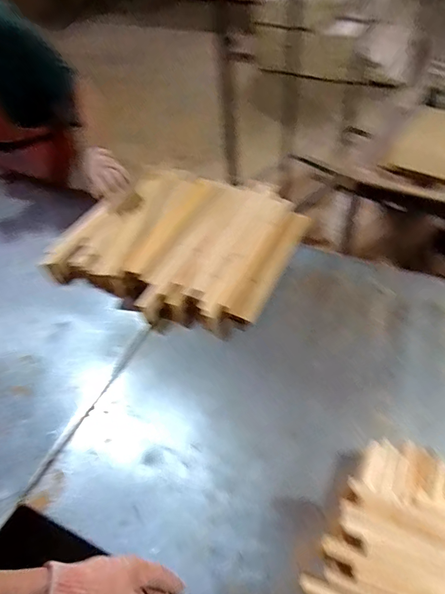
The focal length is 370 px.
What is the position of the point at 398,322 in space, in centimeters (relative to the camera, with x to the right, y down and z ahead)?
(43.7, 6.3, 89.6)

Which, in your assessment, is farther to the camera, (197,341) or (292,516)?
(197,341)

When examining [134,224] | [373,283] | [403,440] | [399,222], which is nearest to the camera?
[403,440]

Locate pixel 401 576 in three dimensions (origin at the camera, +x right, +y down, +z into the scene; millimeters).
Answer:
(247, 385, 485)

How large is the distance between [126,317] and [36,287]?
308 millimetres

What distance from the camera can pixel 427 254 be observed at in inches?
64.11

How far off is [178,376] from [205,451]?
18.5 cm

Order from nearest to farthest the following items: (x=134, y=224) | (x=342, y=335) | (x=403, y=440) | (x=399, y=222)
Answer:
1. (x=403, y=440)
2. (x=342, y=335)
3. (x=134, y=224)
4. (x=399, y=222)

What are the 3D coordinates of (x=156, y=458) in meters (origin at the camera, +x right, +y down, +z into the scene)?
(-0.134, 0.331, 0.750)

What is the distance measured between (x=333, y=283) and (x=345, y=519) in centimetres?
61.1

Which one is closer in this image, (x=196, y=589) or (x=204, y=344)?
(x=196, y=589)

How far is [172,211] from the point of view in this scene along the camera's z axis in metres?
1.141

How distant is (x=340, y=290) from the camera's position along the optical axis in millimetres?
984

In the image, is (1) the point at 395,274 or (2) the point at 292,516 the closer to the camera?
(2) the point at 292,516

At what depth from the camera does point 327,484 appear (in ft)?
2.210

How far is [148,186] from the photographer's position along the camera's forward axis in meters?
1.193

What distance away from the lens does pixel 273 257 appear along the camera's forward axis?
40.67 inches

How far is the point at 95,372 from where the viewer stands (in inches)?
34.89

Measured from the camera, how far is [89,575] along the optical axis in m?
0.435

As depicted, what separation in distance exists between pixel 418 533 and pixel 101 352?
744mm

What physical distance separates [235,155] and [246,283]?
1465mm

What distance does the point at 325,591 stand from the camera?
483 mm

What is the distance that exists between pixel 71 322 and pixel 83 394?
0.227 metres
